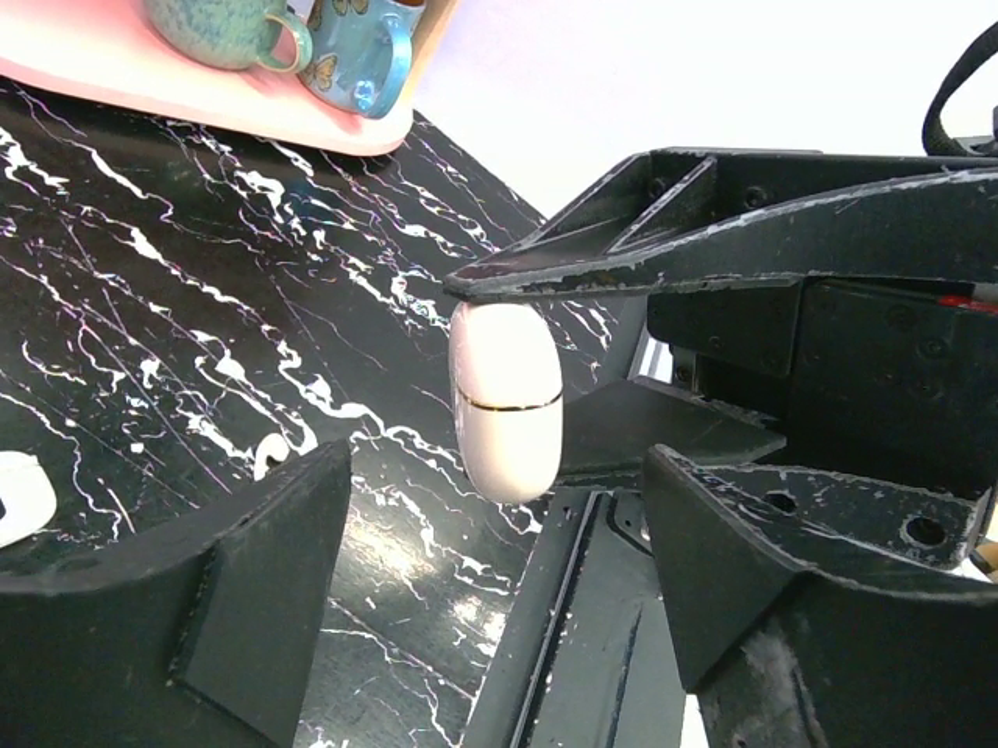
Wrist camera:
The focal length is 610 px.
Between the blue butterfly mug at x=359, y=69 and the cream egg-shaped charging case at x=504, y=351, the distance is 503mm.
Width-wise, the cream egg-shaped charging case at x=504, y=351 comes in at 23mm.
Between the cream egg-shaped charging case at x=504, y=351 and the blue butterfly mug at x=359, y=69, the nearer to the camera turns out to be the cream egg-shaped charging case.
